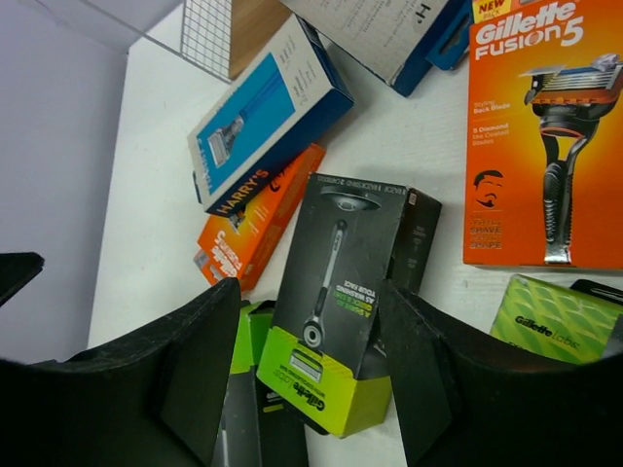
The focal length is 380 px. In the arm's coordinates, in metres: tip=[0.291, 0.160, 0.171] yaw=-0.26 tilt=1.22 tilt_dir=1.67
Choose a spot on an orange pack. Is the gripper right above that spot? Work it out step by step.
Orange pack: pixel (543, 199)
Going straight down, the gripper lands at: (469, 296)
Error right in the picture ≈ 0.057 m
Error up in the picture ≈ 0.054 m
Picture right, in the arm's axes = (cos(yaw), sin(yaw)) = (cos(-0.26), sin(-0.26)) = (0.966, -0.257)
Picture up, in the arm's axes = (-sin(yaw), cos(yaw)) = (0.257, 0.966)
Move = error right · picture right + error up · picture up = 0.057 · (0.966, -0.257) + 0.054 · (0.257, 0.966) = (0.069, 0.038) m
New position = tip + move = (0.291, 0.160) + (0.069, 0.038) = (0.360, 0.198) m
Distance to move = √(0.069² + 0.038²) = 0.079 m
Lined up (within 0.02 m)? 0.079 ≥ 0.02, so no
